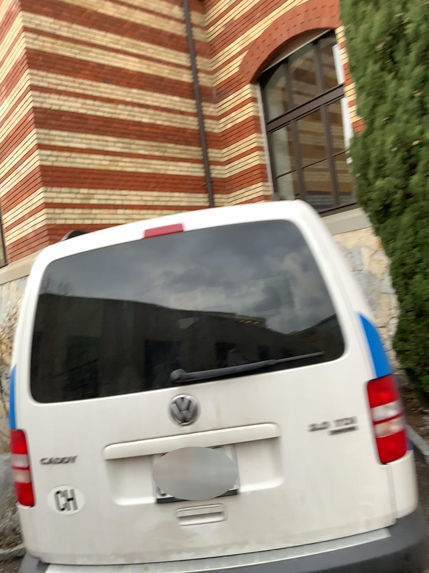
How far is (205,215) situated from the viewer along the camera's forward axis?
6.31ft

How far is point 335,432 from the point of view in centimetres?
170

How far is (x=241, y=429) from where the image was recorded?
5.52 feet

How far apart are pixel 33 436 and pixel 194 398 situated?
0.67m

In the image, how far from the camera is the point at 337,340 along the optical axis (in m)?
1.74

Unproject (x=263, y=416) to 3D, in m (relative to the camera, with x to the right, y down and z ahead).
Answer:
(0.18, 0.48, 1.69)

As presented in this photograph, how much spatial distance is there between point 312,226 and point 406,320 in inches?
96.0

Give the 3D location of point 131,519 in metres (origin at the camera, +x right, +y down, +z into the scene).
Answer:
(-0.30, 0.87, 1.73)

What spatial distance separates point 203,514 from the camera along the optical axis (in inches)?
66.7

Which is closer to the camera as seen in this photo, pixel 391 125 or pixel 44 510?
pixel 44 510

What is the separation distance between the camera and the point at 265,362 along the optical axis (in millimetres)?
1714

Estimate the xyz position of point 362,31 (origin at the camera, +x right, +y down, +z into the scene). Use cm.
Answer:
(123, -205, 392)

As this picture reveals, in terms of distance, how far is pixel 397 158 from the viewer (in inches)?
148

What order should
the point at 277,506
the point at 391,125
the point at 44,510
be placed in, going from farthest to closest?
1. the point at 391,125
2. the point at 44,510
3. the point at 277,506

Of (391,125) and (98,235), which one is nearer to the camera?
(98,235)

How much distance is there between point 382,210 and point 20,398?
3.23 meters

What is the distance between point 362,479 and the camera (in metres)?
1.70

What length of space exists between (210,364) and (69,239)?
0.81 meters

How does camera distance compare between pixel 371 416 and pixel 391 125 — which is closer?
pixel 371 416

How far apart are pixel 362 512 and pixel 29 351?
4.58 feet

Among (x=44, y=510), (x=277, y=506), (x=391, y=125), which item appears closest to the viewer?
(x=277, y=506)

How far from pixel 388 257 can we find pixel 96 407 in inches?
118

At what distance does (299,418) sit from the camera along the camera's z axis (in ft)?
5.55
